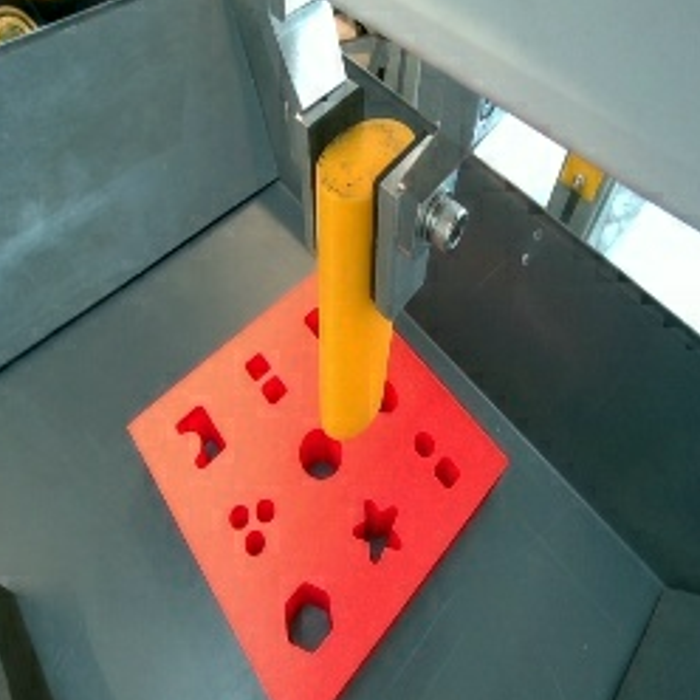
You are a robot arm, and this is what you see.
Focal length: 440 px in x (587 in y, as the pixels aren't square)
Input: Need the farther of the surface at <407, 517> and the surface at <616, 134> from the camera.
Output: The surface at <407, 517>.
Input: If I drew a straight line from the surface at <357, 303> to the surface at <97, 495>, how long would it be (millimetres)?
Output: 353 mm.
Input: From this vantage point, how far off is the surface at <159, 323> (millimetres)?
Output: 474 mm.
